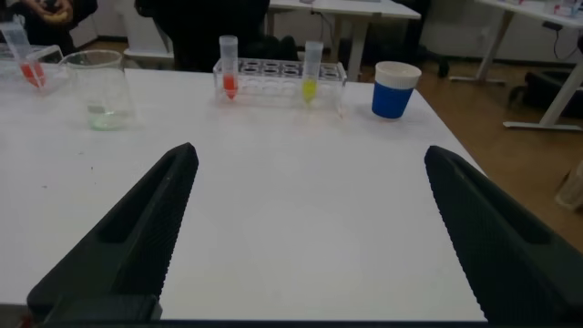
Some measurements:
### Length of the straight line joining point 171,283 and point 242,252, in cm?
Close to 7.3cm.

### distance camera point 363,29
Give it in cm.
It's 170.5cm away.

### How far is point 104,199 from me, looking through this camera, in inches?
Looks like 14.1in.

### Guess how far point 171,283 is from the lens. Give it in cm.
Estimated at 27.7cm.

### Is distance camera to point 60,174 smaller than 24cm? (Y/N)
N

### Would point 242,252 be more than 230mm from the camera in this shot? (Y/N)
Y

